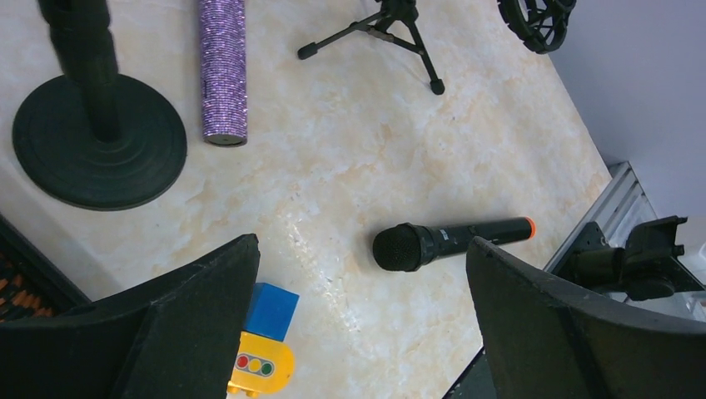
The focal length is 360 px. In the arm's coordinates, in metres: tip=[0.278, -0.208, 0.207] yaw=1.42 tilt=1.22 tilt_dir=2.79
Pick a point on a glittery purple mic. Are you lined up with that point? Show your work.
Glittery purple mic: at (224, 133)
Spot straight below the gripper: (253, 279)
Error right in the image ~ -0.042 m
Error up in the image ~ 0.112 m
Image right, in the arm's axes = (cos(yaw), sin(yaw)) = (cos(1.42), sin(1.42)) = (0.150, 0.989)
Image up, in the arm's axes = (-sin(yaw), cos(yaw)) = (-0.989, 0.150)
Move = error right * image right + error up * image up = -0.042 * (0.150, 0.989) + 0.112 * (-0.989, 0.150) = (-0.117, -0.025) m
Goal = tip + move = (0.278, -0.208) + (-0.117, -0.025) = (0.161, -0.233) m
Length of the move = sqrt((-0.117)**2 + (-0.025)**2) = 0.120 m
Lined up (within 0.02 m)? 0.120 >= 0.02, so no
